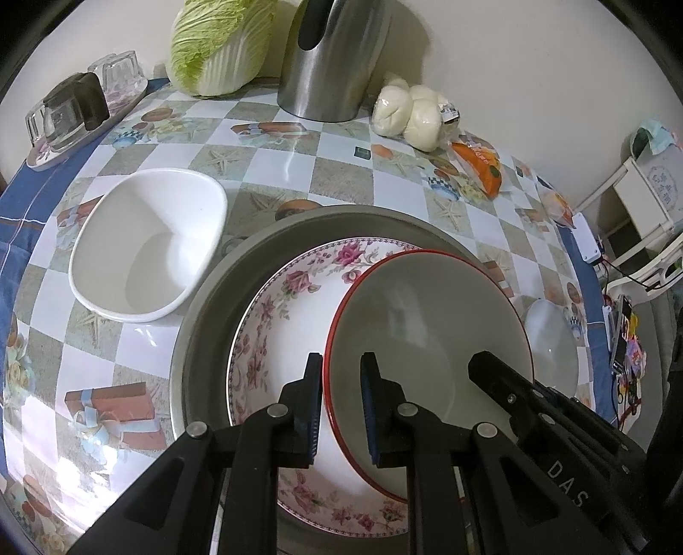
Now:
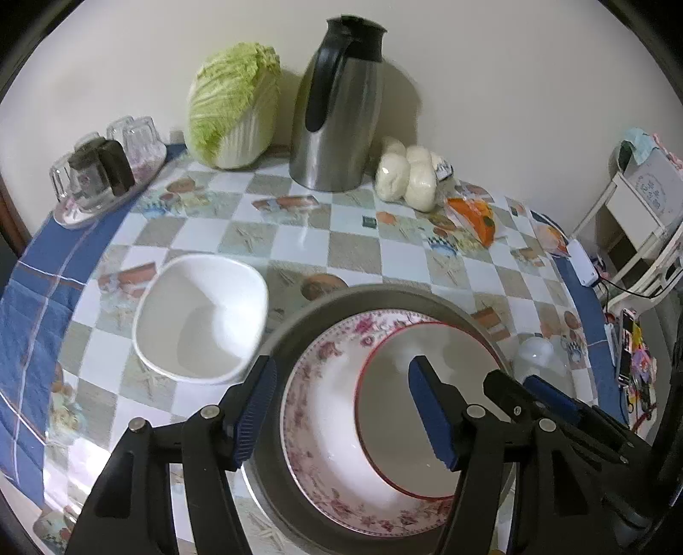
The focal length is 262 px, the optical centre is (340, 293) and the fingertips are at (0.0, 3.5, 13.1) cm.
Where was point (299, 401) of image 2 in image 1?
[255, 348]
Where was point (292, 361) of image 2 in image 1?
[251, 295]
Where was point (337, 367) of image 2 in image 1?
[309, 306]
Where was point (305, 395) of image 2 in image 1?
[264, 341]
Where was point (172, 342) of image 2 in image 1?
[120, 277]
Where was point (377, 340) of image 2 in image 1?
[365, 276]
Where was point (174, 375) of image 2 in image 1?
[115, 313]
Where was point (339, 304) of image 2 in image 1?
[318, 224]
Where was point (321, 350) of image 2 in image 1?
[289, 281]
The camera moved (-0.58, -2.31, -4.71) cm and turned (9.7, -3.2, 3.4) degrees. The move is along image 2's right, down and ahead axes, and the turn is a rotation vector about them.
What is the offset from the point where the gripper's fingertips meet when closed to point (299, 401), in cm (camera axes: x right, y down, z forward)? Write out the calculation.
Same point in image 1: (255, 348)
Lens distortion: small
Corrected for the turn = (255, 348) rotated by (-9.7, 3.2, -3.4) degrees = (272, 400)
Shift in x = 272 - 299 = -27 px
Pixels from centre = 272 - 340 = -68 px
Depth = (focal length · move right - pixels from centre · move ahead) / shift = (262 · (-0.58) - (-68) · (-4.71)) / (-27) = (-151.96 - 320.28) / (-27) = -472.24 / (-27) = 17.5 cm
Right of the camera ≈ -3.0 cm
Down from the camera ≈ 7.7 cm
Offset = (right, down, depth) - fingertips = (-3.0, 7.7, 17.5) - (0.0, 3.5, 13.1) = (-3.0, 4.2, 4.4) cm
Is that point where the fingertips would close? no
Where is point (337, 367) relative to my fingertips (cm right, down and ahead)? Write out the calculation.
Same point in image 1: (309, 306)
Lens distortion: too large to triangulate
Estimated depth ≈ 20.1 cm
Right of the camera ≈ -0.3 cm
Down from the camera ≈ 5.9 cm
Offset = (right, down, depth) - fingertips = (-0.3, 5.9, 20.1) - (0.0, 3.5, 13.1) = (-0.3, 2.4, 7.0) cm
Is that point where the fingertips would close? no
